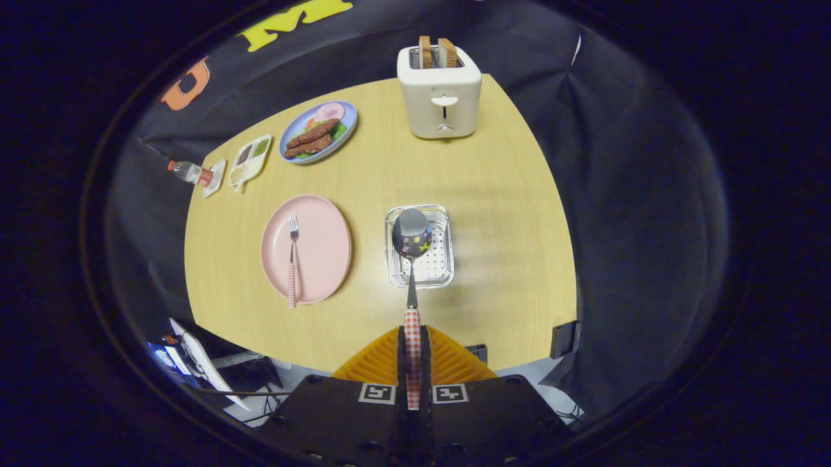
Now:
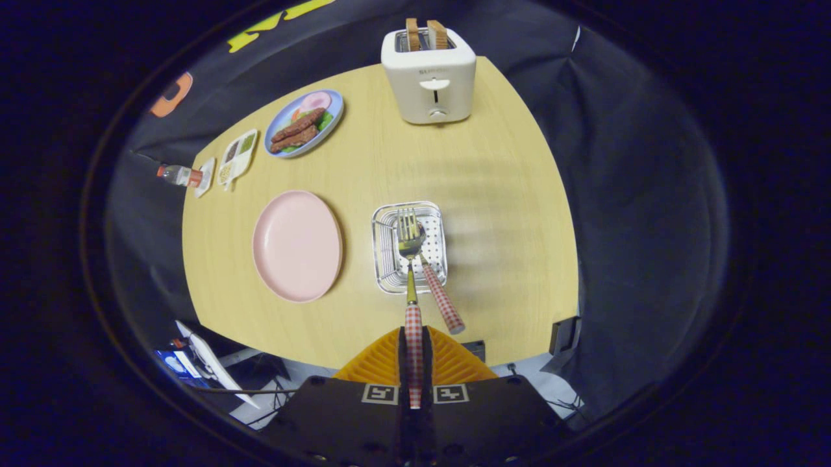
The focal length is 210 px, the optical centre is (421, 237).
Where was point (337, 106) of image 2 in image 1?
[351, 117]
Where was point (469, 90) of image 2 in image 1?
[474, 107]
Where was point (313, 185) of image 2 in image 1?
[325, 191]
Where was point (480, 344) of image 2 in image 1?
[482, 347]
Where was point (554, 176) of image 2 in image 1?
[552, 189]
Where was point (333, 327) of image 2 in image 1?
[335, 330]
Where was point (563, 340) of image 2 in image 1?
[563, 344]
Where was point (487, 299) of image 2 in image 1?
[488, 304]
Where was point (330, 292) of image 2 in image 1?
[335, 295]
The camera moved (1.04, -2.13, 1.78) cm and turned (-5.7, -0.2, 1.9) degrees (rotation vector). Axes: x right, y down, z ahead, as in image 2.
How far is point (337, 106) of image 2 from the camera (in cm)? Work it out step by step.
Same point in image 1: (351, 117)
Lens distortion: too large to triangulate
Depth: about 33.4 cm
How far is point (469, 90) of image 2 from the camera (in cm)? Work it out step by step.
Same point in image 1: (474, 107)
Lens distortion: too large to triangulate
Depth: about 23.1 cm
